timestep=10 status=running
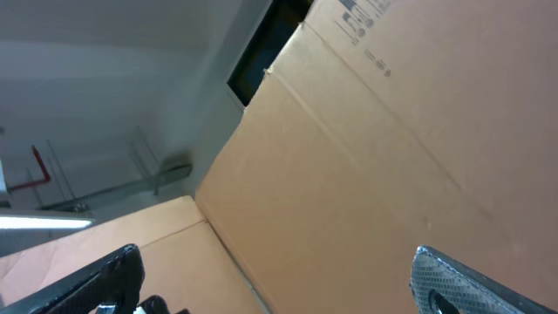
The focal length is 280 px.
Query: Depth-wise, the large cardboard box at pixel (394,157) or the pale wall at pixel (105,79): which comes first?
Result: The large cardboard box.
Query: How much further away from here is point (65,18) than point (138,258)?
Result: About 40.8 inches.
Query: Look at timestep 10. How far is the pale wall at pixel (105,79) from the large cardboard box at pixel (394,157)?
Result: About 59.2 inches.
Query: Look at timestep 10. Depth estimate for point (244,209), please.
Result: About 36.9 inches.
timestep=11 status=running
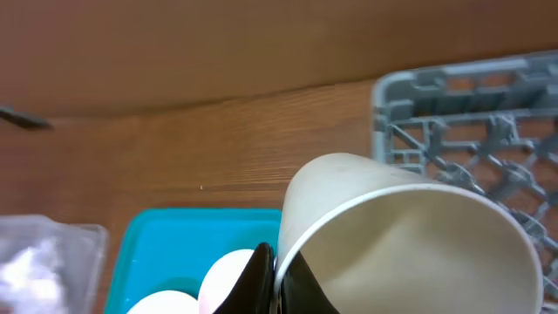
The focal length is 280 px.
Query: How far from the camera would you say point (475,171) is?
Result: About 12.6 inches.
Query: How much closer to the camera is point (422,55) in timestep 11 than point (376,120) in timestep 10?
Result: 9.4 inches.
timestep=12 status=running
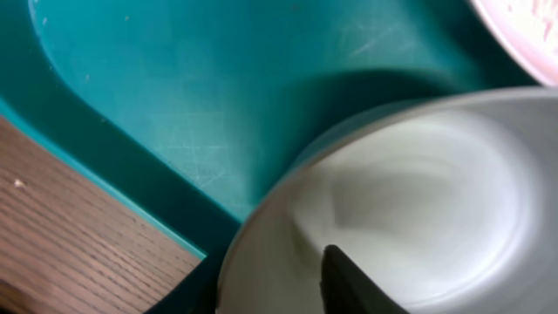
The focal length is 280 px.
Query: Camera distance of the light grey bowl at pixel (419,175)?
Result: About 3.7 inches.
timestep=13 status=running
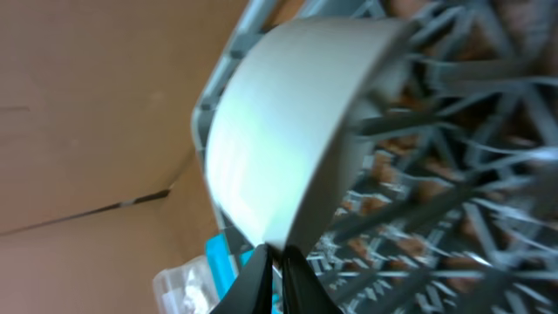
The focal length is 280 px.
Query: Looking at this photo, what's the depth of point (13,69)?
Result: About 10.7 inches.
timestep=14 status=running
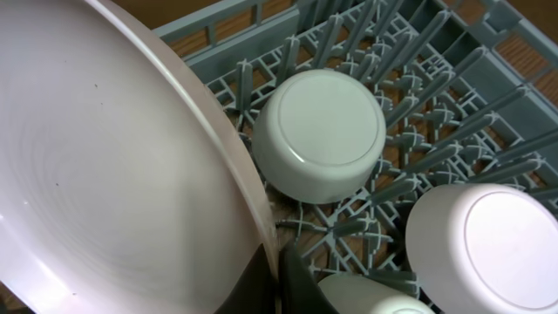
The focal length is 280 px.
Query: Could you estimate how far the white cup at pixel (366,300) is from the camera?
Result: About 6.8 inches.
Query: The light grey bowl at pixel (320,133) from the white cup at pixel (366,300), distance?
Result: About 4.6 inches.
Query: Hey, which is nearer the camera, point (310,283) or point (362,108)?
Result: Point (310,283).
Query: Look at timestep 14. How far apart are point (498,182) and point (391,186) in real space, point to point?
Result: About 5.1 inches.
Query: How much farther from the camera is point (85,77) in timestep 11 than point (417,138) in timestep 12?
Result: 15.6 inches.
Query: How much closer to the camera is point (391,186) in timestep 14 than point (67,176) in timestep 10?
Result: 68.5 inches.
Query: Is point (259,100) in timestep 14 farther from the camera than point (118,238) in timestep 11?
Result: No.
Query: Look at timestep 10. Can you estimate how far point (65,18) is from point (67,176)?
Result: About 50.1 inches.
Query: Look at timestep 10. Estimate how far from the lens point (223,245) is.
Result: About 42.6 inches.
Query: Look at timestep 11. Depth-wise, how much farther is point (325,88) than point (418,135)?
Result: About 3.8 inches.
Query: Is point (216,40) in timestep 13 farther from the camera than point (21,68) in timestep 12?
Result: Yes.
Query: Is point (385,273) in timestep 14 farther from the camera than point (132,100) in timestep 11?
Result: No.
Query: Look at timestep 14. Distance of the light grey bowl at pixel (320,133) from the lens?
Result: About 8.6 inches.
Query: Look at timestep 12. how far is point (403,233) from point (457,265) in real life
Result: About 1.0 inches.
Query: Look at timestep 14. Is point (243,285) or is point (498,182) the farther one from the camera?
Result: Point (498,182).
